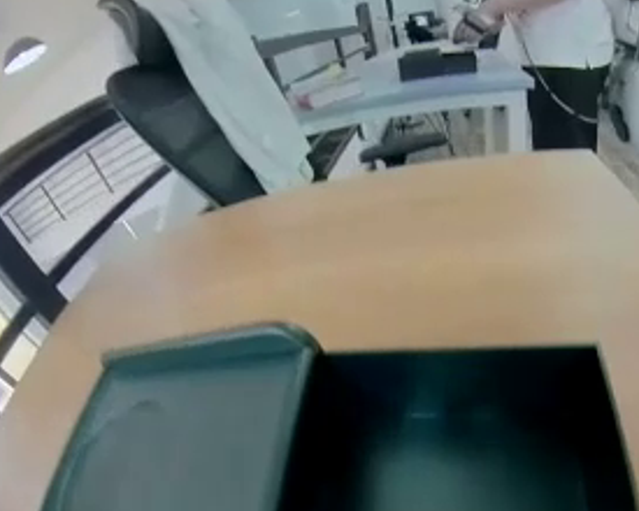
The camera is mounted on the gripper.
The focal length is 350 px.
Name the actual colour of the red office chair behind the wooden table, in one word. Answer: Black
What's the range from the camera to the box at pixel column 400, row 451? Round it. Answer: 16 cm.
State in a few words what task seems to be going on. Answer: Opening or closing a dark box
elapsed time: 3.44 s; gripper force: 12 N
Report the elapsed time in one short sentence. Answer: The elapsed time is 3.44 s.
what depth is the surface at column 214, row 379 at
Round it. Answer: 16 cm.
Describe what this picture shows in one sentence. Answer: A dark green box-like container sits on a light wooden table, with a black office chair, a white desk and a partly visible person in the background.
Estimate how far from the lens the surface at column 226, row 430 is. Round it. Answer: 14 cm.
